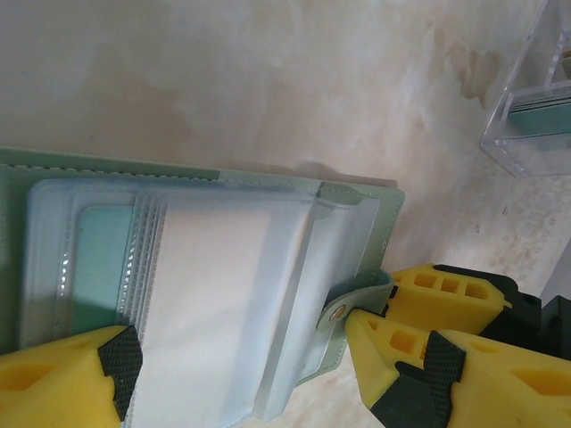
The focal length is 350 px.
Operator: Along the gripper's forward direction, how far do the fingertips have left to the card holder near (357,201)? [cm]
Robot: ~6.3 centimeters
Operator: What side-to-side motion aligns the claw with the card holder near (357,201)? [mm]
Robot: 31 millimeters right
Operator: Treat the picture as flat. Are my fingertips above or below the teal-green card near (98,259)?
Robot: below
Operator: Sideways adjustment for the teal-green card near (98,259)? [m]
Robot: 0.043 meters left
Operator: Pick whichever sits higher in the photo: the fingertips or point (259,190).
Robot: point (259,190)
